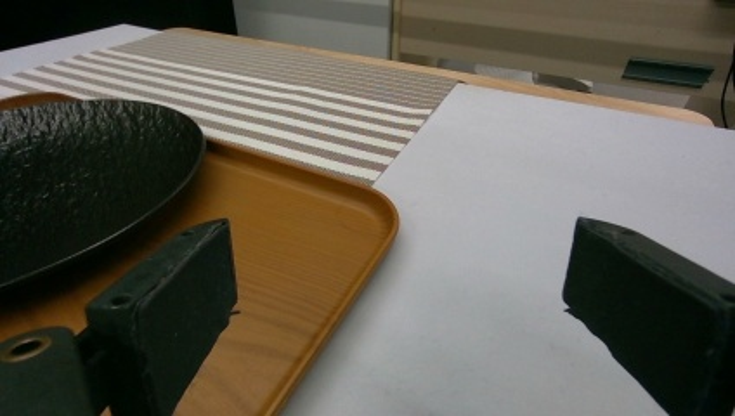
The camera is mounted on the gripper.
### Estimate the camera's range to the spot at (429, 397).
14.3 cm

### What depth does the camera see the spot at (23, 196) at?
23.4 cm

### which one is more distant the spot at (429, 357) or the spot at (623, 148)
the spot at (623, 148)

### Please tell me the depth of the spot at (591, 285) as seen from the camera.
8.8 cm

### Need depth of the spot at (214, 366) from the camera.
14.9 cm

### Tell me how far into the scene the spot at (411, 66) sits, measured from the camera.
49.6 cm

### Say how far the spot at (623, 148) is from the spot at (591, 285).
26.5 cm

